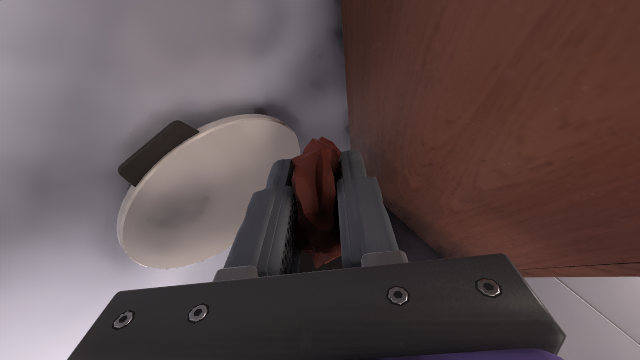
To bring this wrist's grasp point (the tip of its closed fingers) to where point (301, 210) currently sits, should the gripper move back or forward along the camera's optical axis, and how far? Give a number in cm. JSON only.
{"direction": "back", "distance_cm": 4.0}

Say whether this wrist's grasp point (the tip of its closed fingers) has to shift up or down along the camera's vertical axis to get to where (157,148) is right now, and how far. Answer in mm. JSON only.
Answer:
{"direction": "up", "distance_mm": 27}

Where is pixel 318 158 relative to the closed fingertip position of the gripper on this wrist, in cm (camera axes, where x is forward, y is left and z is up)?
(-3.3, 0.1, 0.8)

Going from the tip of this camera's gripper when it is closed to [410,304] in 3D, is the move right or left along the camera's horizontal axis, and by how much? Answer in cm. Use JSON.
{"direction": "right", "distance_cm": 1.8}

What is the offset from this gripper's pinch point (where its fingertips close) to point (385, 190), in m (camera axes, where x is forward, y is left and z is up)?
(0.554, -0.164, -0.028)

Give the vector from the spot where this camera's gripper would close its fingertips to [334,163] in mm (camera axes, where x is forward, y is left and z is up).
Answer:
(-20, -7, 6)

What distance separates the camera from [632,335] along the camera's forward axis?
0.652 meters

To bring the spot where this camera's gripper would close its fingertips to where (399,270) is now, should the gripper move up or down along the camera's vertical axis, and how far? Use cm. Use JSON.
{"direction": "down", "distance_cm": 2.2}

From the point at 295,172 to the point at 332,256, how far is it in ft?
0.154

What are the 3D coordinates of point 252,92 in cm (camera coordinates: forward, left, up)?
(33.4, 8.0, 10.3)

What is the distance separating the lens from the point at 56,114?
0.206m

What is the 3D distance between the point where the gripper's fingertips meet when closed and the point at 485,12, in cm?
17.8

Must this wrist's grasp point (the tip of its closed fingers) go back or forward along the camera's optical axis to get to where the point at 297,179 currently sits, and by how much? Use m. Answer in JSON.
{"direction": "back", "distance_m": 0.041}

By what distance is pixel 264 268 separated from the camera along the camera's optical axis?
0.084 m

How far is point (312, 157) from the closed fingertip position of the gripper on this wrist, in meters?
0.036

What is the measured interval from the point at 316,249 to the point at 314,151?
0.041 m

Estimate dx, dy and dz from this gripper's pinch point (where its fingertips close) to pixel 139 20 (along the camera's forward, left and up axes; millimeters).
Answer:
(50, 130, 113)

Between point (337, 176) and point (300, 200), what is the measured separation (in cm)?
4.0

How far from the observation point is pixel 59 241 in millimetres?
282

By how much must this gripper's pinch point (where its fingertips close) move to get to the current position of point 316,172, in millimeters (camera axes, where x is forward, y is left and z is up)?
(-34, 1, 2)
